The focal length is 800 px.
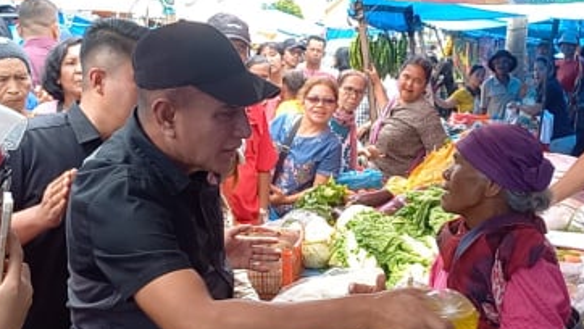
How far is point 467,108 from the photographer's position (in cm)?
1349

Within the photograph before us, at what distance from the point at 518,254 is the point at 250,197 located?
10.0 ft

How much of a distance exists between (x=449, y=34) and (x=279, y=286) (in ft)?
56.9

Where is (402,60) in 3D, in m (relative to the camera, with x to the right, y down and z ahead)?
(1.69, -1.58, 12.30)

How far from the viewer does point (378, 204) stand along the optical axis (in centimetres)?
509

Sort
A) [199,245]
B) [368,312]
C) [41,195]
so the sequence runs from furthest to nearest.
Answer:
[41,195] > [199,245] > [368,312]

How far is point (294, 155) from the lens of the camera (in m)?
6.22

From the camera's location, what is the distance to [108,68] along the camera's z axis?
2937 millimetres

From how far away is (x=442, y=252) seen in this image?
2.61 meters

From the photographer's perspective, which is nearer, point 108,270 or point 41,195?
point 108,270

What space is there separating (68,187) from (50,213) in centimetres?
10

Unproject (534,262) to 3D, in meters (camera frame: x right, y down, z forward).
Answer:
(0.71, 0.28, 2.30)

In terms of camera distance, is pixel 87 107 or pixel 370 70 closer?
pixel 87 107

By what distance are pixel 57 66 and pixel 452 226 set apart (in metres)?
2.06

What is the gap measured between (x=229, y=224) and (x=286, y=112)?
274 centimetres

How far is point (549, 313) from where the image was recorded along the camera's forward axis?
2.26m

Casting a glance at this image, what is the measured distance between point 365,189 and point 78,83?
2.73 m

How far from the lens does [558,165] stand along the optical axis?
5.25 metres

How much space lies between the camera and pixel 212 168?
6.88 ft

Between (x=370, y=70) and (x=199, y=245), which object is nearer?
(x=199, y=245)

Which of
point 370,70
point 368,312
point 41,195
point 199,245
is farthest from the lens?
point 370,70

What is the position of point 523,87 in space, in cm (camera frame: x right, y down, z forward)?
(367, -121, 1266)

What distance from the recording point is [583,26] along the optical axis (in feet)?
54.1
